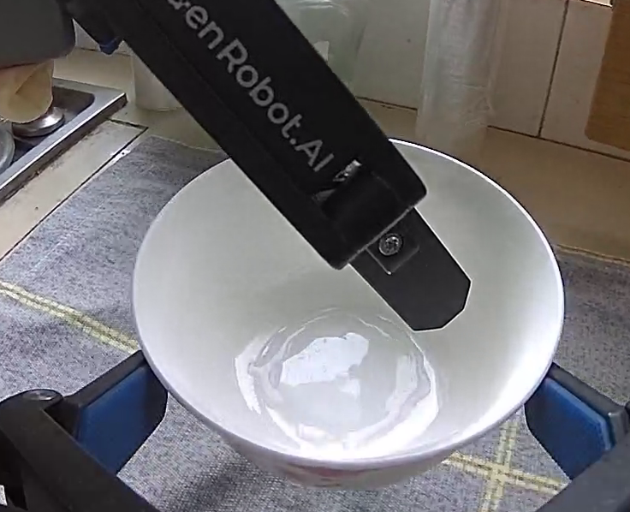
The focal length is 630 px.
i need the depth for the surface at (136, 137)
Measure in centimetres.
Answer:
approximately 43.2 centimetres
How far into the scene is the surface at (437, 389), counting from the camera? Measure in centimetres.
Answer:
approximately 15.9 centimetres
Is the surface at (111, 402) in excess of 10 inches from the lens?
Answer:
no
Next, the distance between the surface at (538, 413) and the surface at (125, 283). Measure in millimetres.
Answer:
approximately 236 millimetres
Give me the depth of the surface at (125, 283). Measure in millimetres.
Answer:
approximately 315 millimetres
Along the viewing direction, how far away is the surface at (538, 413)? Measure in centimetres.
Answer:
approximately 13.0 centimetres
